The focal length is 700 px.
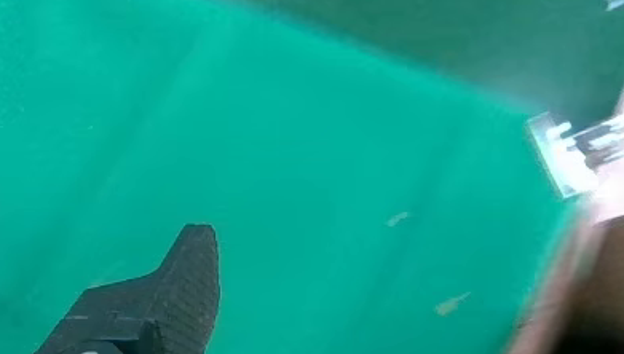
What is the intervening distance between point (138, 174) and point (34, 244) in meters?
0.11

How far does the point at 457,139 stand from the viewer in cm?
54.9

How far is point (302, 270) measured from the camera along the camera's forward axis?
21.74 inches

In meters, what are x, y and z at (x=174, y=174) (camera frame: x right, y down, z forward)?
(-0.115, -0.001, 0.618)

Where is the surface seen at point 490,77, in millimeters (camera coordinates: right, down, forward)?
(149, -83, 570)

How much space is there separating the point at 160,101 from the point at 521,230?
0.34m

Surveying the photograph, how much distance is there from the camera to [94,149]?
653 millimetres

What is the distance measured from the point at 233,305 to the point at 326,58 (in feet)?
0.73

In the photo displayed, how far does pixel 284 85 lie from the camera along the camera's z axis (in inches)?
24.10

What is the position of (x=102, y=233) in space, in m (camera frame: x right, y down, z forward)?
(-0.177, 0.050, 0.622)

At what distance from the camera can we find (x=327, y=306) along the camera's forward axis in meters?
0.54

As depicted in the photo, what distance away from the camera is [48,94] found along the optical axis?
68.8 cm

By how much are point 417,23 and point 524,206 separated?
0.19 m

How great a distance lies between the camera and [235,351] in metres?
0.55

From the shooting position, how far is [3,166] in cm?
67.8

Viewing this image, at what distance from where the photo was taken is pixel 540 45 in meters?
0.56

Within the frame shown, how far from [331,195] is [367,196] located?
0.101 feet

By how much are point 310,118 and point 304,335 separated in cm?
18.1
